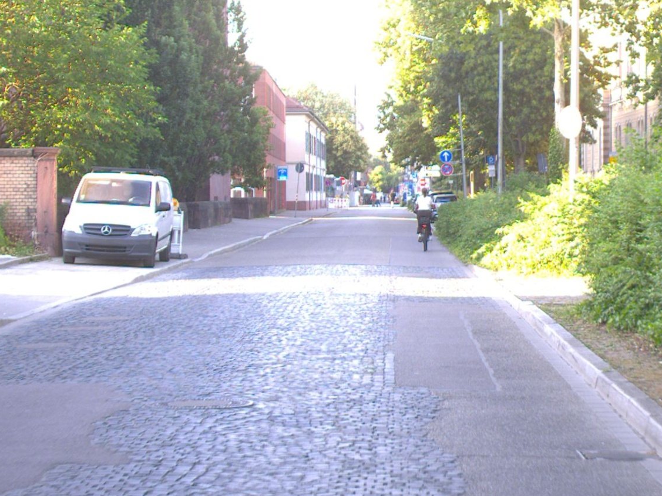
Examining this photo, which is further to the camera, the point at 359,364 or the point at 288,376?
the point at 359,364

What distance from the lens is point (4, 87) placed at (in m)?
42.9

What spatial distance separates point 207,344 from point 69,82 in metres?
22.8

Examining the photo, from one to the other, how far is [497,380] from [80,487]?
7101 millimetres

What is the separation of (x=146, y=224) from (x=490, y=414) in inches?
1024

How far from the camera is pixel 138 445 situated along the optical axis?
13.2m

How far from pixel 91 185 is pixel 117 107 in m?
2.15

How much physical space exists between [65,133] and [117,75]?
5.59 ft

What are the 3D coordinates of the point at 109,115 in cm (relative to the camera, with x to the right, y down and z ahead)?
(-479, -285, 4368)

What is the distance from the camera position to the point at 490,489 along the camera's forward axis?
11.2 metres

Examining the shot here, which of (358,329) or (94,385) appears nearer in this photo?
(94,385)

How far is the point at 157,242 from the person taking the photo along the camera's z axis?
1595 inches

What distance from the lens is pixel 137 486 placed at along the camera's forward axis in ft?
37.1

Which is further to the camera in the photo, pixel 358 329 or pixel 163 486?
pixel 358 329

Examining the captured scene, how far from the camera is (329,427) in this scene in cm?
1407

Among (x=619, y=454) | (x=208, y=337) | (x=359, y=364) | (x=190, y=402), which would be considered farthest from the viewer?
(x=208, y=337)

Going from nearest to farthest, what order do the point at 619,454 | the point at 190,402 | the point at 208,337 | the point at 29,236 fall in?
the point at 619,454 → the point at 190,402 → the point at 208,337 → the point at 29,236

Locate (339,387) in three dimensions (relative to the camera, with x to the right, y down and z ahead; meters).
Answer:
(0.07, 1.17, 17.05)

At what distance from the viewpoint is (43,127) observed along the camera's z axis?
44.8m

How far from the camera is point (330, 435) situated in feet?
45.2

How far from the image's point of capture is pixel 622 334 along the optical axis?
878 inches

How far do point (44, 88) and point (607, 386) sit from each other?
28100 millimetres

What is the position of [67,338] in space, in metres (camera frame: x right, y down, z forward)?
(-3.03, 1.04, 23.27)
